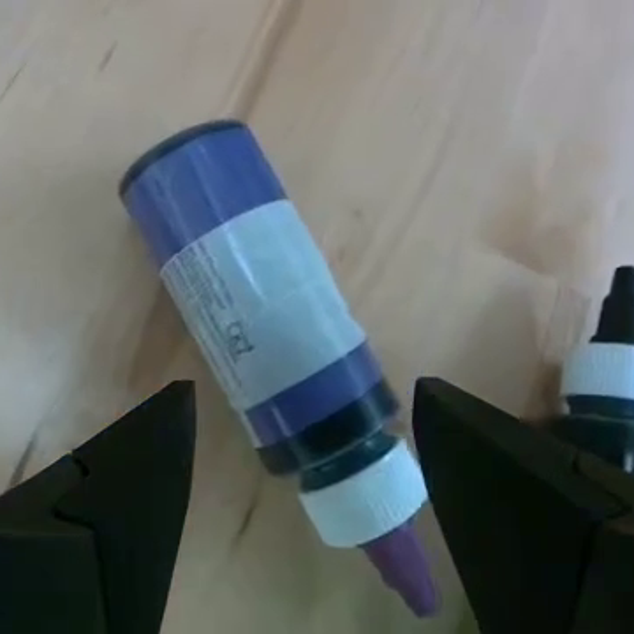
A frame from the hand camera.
- Tell me the distance from the camera to the white label seen at [249, 279]. Roughly is fine. Reply in plain English.
- The distance from the camera to the white label seen at [249, 279] is 12 centimetres.
- Based on this wrist cam shot, is the white label seen at [249, 279] left of where the TCP is now? Yes or no?
- yes
- How far are the tips of the gripper jaws from the purple bottle seen at [279, 335]? Roughly is fine. Reply in plain English.
- The Euclidean distance from the gripper fingertips to the purple bottle seen at [279, 335] is 2 centimetres.
